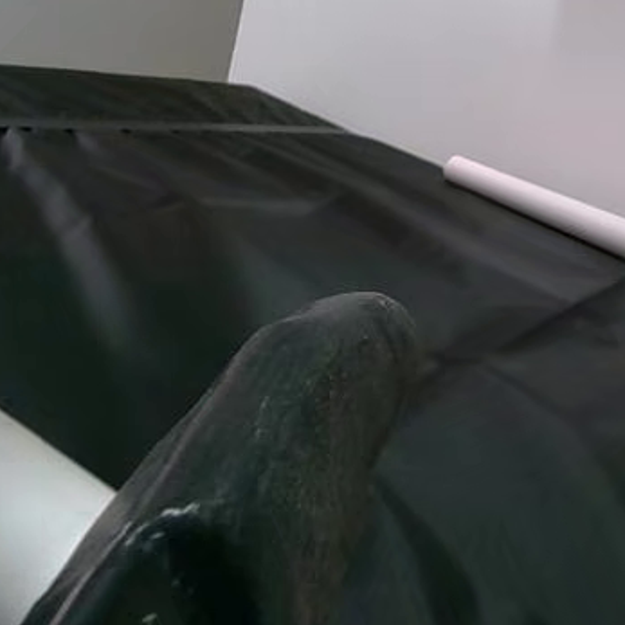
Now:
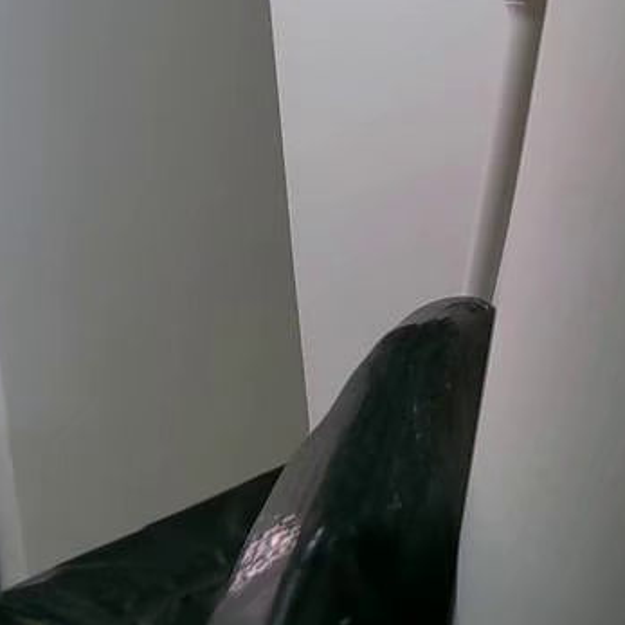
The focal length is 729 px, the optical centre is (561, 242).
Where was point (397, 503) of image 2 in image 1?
on the gripper
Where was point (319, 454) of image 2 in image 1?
on the gripper
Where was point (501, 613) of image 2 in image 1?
out of view
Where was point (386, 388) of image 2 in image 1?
on the gripper
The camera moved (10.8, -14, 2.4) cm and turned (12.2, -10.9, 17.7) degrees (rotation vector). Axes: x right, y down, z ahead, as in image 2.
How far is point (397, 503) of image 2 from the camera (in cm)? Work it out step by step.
Match in image 1: it moves with the camera, so can't triangulate
Depth by eye ≈ 5.6 cm
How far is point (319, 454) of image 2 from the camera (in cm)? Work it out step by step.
Match in image 1: it moves with the camera, so can't triangulate
Depth by eye ≈ 6.0 cm
